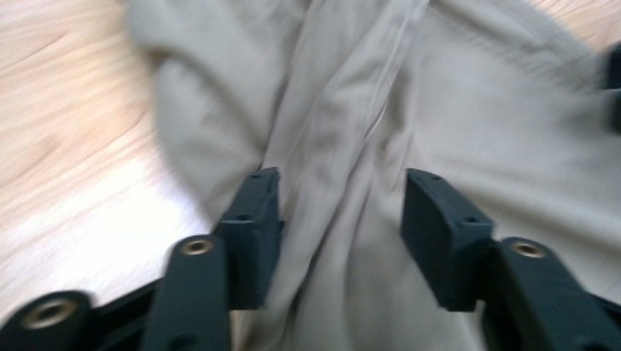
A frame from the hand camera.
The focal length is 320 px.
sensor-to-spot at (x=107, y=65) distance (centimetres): 16.3
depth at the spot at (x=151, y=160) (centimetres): 14.5
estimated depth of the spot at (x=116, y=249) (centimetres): 12.8
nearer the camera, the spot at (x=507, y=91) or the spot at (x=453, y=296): spot at (x=453, y=296)
